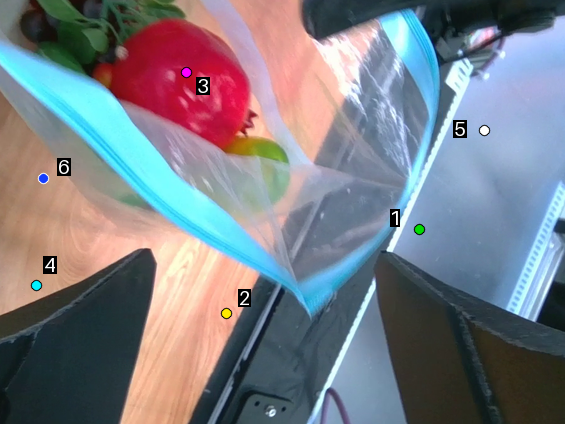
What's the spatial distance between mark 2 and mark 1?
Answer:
28.5 cm
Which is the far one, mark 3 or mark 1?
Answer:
mark 1
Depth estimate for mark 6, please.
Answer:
29.8 cm
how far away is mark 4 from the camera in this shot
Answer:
30.7 cm
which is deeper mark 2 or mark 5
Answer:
mark 5
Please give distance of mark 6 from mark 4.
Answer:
8.4 cm
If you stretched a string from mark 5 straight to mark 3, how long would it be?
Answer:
51.8 cm
